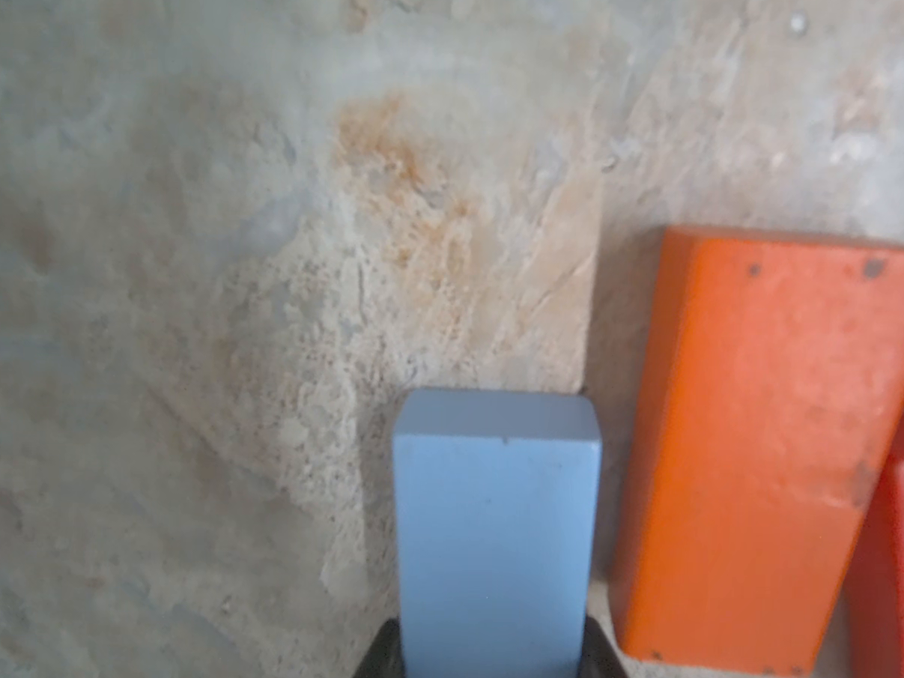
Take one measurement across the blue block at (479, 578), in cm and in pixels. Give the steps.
Real span ≈ 2.8 cm
Edges: (397, 574), (587, 584)
Apparent span = √((587 − 397)² + (584 − 574)²) = 190 px
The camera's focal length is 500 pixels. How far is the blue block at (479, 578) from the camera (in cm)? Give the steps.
Depth = focal length × real span ÷ apparent span = 500 × 2.8 ÷ 190 = 7.4 cm
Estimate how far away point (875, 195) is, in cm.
6.6
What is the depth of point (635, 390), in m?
0.077
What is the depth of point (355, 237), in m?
0.072
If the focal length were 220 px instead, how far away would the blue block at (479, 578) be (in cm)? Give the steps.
Depth = focal length × real span ÷ apparent span = 220 × 2.8 ÷ 190 = 3.2 cm
